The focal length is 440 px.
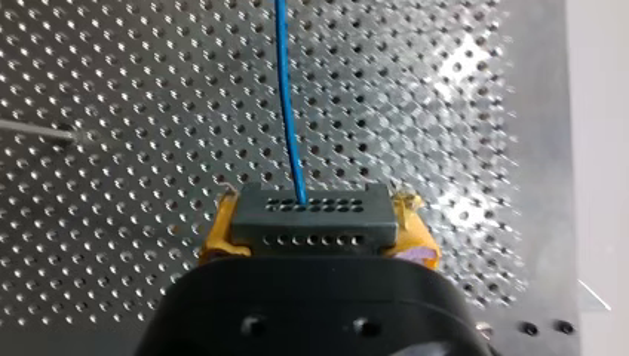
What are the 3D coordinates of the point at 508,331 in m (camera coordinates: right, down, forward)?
(0.160, 0.122, 0.367)

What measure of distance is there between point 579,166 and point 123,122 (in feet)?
1.245

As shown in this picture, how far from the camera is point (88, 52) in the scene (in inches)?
14.28

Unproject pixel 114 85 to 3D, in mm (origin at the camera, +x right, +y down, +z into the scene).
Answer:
(-163, -80, 367)

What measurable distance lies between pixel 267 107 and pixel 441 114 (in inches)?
5.56

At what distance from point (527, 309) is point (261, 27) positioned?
12.46 inches

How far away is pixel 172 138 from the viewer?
0.364 meters

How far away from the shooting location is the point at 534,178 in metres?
0.363

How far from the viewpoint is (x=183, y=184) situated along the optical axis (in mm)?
365

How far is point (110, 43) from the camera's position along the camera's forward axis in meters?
0.362

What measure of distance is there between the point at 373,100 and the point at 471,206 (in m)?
0.118

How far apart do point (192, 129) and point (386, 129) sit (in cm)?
16.0

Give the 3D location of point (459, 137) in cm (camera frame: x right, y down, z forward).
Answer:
(11.9, -3.7, 36.2)

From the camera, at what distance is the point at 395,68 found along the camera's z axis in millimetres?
361

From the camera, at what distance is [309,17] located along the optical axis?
36.0 centimetres

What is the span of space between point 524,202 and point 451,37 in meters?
0.146

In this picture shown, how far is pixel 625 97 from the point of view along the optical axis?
366mm

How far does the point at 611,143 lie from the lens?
36.9 cm
